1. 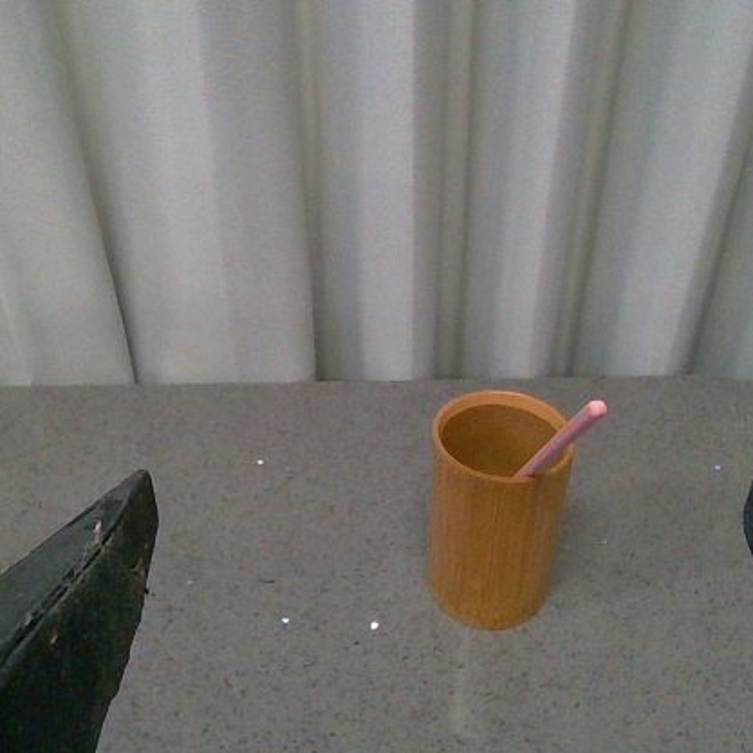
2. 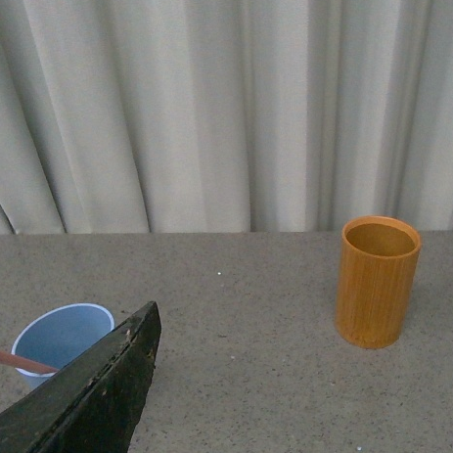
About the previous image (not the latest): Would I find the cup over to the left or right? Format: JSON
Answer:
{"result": "right"}
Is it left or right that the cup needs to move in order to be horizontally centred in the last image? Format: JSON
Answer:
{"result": "left"}
